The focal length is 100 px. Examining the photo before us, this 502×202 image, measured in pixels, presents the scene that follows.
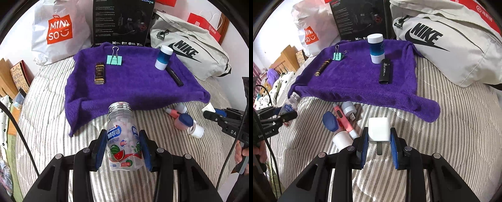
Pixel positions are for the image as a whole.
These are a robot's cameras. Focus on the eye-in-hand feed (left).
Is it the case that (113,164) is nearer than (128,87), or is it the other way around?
(113,164)

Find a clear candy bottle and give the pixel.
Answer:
(123, 139)

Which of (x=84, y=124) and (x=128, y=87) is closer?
(x=84, y=124)

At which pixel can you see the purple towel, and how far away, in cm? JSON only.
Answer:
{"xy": [132, 83], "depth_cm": 21.4}

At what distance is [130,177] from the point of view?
4.83 inches

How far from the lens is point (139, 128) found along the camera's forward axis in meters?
0.168

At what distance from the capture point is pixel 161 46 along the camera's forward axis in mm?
208

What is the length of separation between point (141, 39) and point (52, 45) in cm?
31.7

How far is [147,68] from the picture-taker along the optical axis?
0.836 ft

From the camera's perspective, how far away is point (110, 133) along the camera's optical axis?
0.098 meters

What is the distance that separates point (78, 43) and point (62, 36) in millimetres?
73

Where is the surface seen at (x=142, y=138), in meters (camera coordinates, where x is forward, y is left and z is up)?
(0.094, -0.021, -0.033)

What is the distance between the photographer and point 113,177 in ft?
0.397

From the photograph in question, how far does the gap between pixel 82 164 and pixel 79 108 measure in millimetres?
95

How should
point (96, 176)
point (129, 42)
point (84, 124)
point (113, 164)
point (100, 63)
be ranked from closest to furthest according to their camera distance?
1. point (113, 164)
2. point (96, 176)
3. point (84, 124)
4. point (100, 63)
5. point (129, 42)

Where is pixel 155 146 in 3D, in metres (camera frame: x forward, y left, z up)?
(0.080, -0.031, -0.037)

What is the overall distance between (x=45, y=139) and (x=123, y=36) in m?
0.393

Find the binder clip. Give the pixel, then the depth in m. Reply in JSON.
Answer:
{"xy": [114, 60], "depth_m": 0.238}

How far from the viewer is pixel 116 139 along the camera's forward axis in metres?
0.090

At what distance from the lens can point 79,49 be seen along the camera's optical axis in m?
0.262
